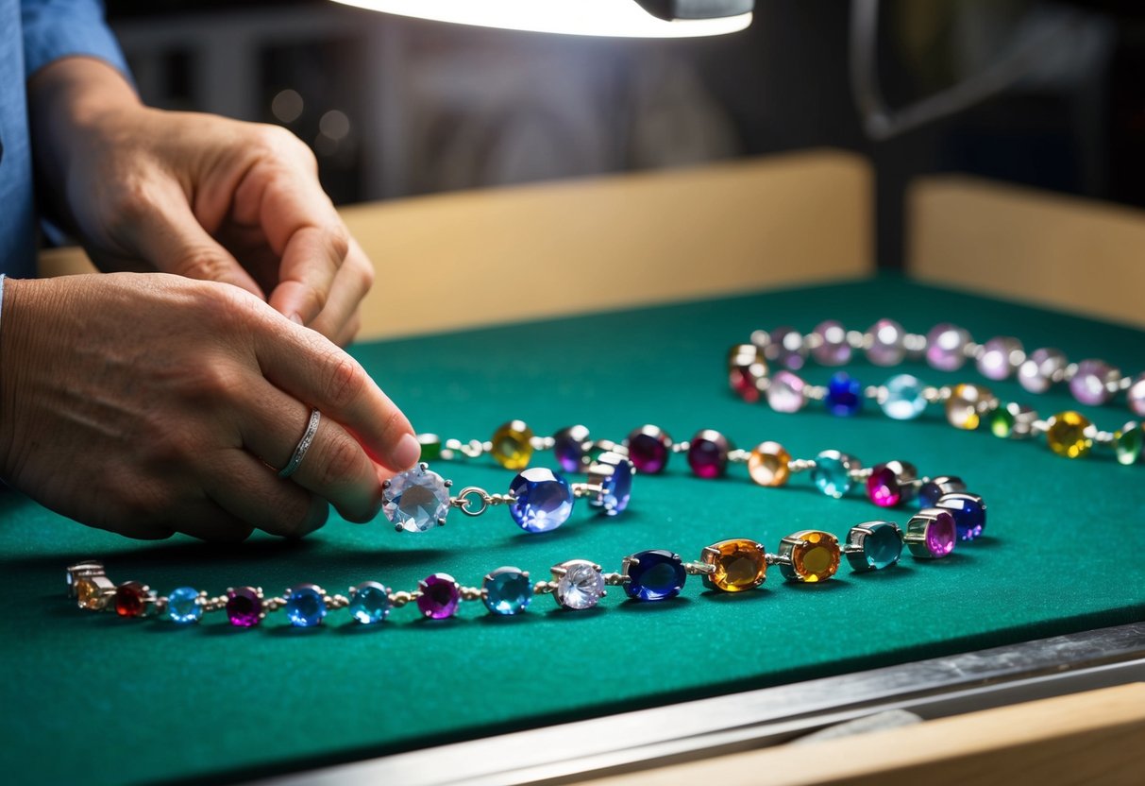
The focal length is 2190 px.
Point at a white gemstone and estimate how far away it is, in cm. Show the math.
Location: (415, 500)
Edges: (381, 511), (447, 488)
Apparent span = √((447 - 381)² + (511 - 488)²) = 70 px
Actual span ≈ 2.2 cm
Distance from the camera = focal length × actual span / apparent span = 2190 × 2.2 / 70 = 68.8 cm
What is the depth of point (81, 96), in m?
0.835
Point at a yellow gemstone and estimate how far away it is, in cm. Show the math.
Location: (735, 565)
Edges: (704, 561), (766, 565)
Apparent span = √((766 - 704)² + (565 - 561)²) = 62 px
Actual span ≈ 1.9 cm
Distance from the camera = focal length × actual span / apparent span = 2190 × 1.9 / 62 = 67.1 cm
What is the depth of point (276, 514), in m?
0.678
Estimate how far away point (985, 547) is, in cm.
70.9
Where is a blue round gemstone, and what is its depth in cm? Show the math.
Location: (539, 500)
Edges: (523, 471), (555, 528)
Apparent span = √((555 - 523)² + (528 - 471)²) = 65 px
Actual span ≈ 2.1 cm
Distance from the camera = focal length × actual span / apparent span = 2190 × 2.1 / 65 = 70.8 cm
